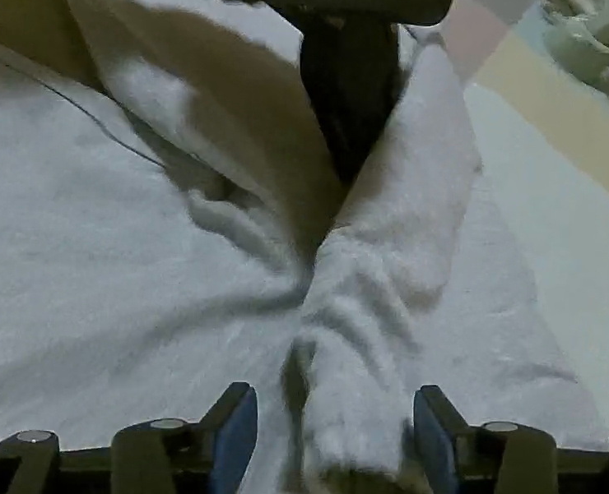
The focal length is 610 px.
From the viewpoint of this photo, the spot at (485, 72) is 15.8 inches away.
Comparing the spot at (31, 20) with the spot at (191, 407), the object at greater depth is the spot at (31, 20).
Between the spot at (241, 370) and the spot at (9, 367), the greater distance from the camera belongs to the spot at (241, 370).
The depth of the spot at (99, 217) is 7.7 inches.
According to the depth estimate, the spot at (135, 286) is 7.3 inches from the camera.
